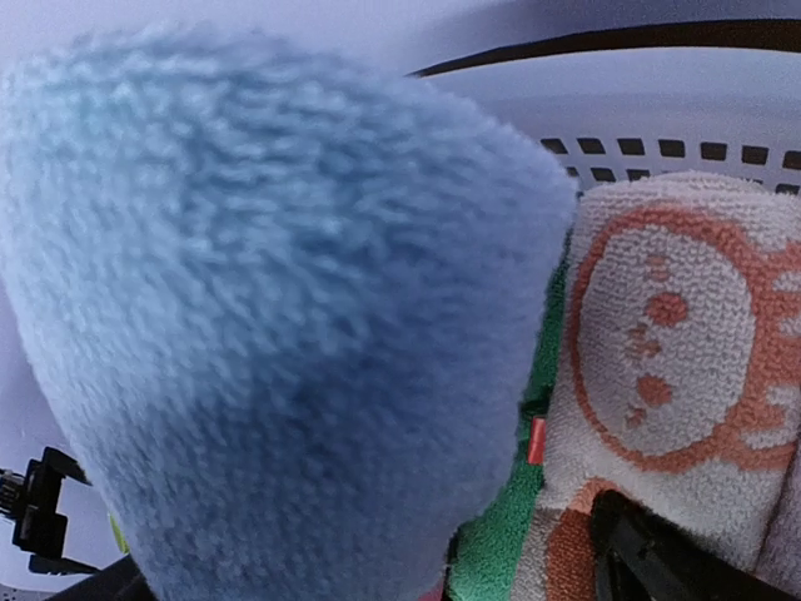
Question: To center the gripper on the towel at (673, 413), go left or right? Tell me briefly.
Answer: Right for the towel at (673, 413).

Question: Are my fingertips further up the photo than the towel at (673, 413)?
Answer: No.

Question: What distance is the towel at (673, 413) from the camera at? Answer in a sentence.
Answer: Its depth is about 2.5 inches.

